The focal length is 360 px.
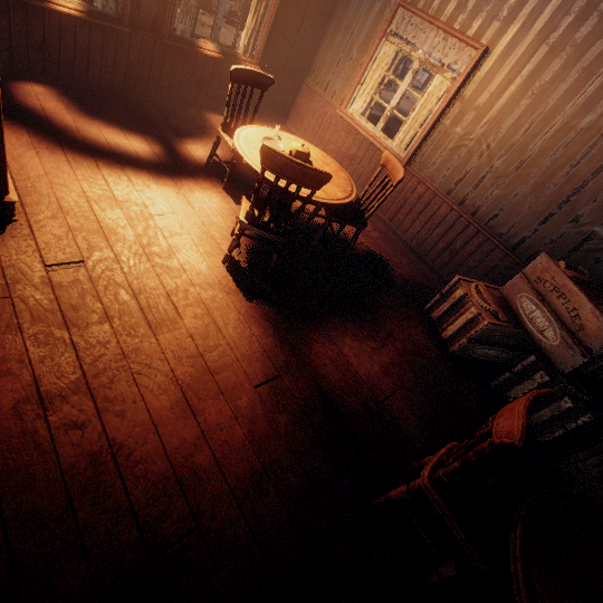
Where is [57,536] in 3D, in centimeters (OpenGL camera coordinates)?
(-113, -108, -166)

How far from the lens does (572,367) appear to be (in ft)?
10.9

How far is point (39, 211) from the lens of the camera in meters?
2.75

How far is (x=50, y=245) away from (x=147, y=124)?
265 centimetres

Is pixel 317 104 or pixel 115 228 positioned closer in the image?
pixel 115 228

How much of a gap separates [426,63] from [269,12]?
93.0 inches

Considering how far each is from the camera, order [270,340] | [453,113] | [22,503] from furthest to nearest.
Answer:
[453,113] → [270,340] → [22,503]

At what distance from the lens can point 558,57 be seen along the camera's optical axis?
12.7 ft

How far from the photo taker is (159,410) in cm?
222

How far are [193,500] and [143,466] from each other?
337mm

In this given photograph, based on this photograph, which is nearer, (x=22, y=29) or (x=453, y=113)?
(x=22, y=29)

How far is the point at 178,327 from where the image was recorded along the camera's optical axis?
267cm

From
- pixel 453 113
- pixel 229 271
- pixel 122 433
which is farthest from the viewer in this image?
pixel 453 113

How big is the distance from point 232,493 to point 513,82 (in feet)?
16.8

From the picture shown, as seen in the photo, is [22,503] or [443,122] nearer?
[22,503]

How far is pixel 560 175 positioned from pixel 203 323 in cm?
421

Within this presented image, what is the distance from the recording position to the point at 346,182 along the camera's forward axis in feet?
12.7

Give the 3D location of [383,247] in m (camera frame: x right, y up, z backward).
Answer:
(1.15, 0.78, -5.07)

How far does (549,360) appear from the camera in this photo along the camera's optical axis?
350 cm

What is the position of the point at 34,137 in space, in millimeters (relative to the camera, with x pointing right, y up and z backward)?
(-2642, 1618, -3326)

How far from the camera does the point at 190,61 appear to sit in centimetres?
486

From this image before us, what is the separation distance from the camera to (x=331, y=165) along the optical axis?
401 centimetres

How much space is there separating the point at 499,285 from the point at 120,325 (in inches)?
176
